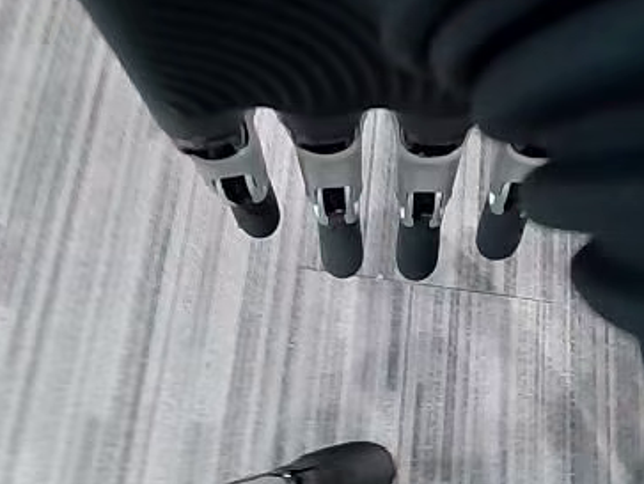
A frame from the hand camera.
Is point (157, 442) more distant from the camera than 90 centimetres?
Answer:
no
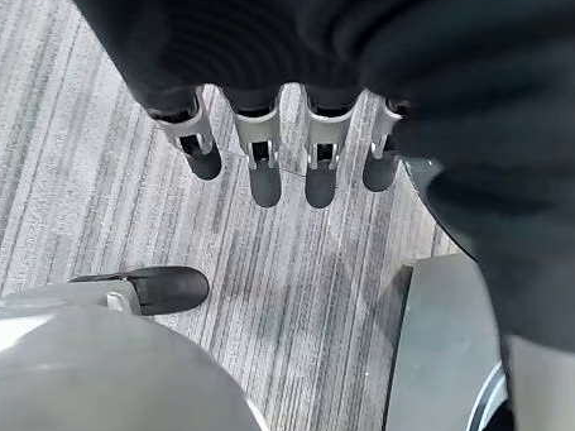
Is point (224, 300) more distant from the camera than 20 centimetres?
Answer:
yes
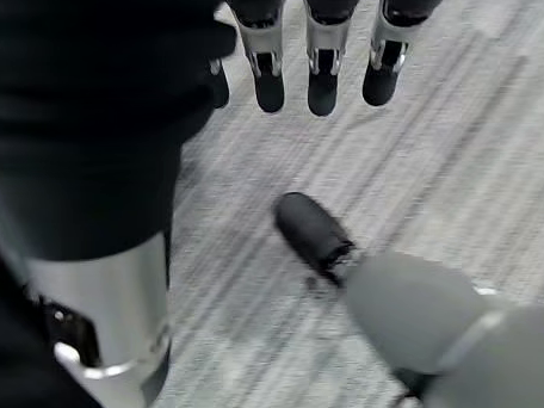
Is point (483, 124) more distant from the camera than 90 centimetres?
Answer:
no
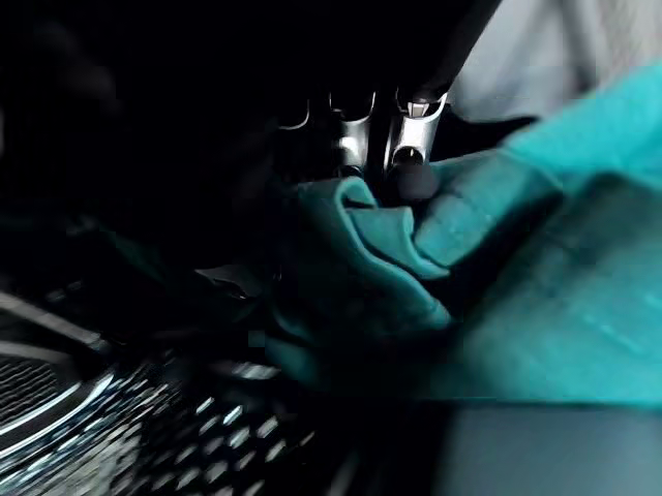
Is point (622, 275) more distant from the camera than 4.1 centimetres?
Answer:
yes
